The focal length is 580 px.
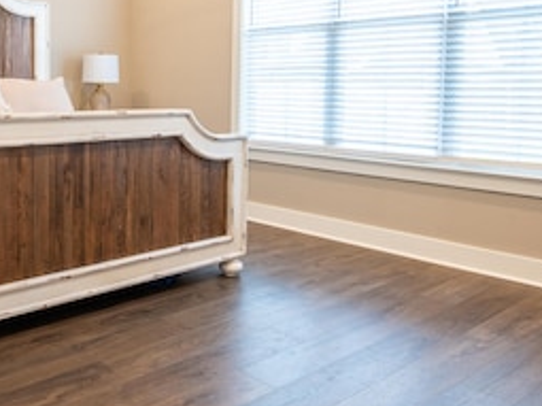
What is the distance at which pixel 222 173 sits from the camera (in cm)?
301

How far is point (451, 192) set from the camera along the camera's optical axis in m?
3.57

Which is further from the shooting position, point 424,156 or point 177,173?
point 424,156

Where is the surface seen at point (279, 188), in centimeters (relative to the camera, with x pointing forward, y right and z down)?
(429, 3, -12)

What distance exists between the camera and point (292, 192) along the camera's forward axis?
4.23 metres

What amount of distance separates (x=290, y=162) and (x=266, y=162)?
0.70ft

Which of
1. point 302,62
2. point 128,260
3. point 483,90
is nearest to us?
point 128,260

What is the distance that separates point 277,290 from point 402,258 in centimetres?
99

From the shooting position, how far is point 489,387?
7.37 feet

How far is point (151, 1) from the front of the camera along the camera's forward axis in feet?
15.8

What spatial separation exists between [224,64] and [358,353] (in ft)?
8.89

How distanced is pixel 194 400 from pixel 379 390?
2.04 ft

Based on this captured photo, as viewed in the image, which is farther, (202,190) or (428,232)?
(428,232)

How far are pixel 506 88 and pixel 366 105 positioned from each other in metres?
0.81

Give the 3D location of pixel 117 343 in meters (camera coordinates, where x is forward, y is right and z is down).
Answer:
(2.28, -0.60, 0.53)

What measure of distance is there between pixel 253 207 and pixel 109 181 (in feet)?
6.69

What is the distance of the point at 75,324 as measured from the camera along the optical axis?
7.95 feet

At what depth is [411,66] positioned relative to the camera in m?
3.61

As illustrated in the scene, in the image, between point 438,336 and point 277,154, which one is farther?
point 277,154

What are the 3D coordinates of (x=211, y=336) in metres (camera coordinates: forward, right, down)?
(2.42, -0.26, 0.52)

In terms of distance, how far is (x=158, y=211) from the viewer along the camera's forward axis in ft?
8.91

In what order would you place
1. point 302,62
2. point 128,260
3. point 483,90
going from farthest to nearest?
point 302,62 → point 483,90 → point 128,260

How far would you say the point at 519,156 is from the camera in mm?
3332
